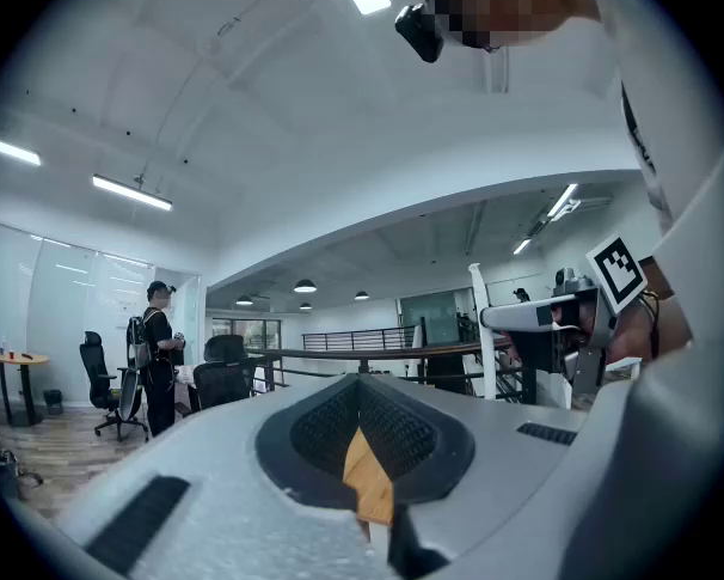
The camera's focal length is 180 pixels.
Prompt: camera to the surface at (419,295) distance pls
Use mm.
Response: I'd say 7360 mm.

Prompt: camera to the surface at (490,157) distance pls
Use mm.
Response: I'd say 1155 mm.

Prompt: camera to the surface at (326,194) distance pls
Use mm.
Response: I'd say 1880 mm.

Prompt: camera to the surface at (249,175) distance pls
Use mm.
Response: I'd say 2432 mm.

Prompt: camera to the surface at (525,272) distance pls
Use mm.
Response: I'd say 5597 mm.

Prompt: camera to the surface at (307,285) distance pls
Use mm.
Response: I'd say 4009 mm.

